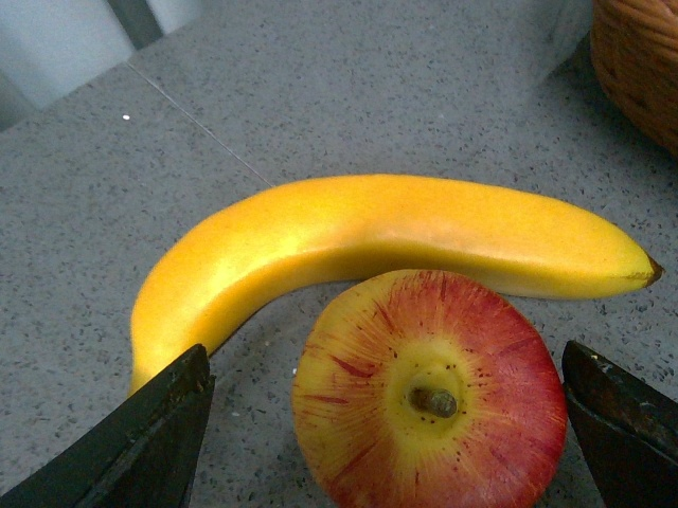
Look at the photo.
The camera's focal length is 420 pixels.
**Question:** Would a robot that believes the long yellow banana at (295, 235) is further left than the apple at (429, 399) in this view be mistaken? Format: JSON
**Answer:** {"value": "no"}

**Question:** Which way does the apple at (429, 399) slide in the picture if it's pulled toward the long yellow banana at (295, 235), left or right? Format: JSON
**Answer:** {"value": "left"}

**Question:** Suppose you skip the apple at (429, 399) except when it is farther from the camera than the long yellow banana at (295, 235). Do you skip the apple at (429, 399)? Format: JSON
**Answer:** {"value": "yes"}

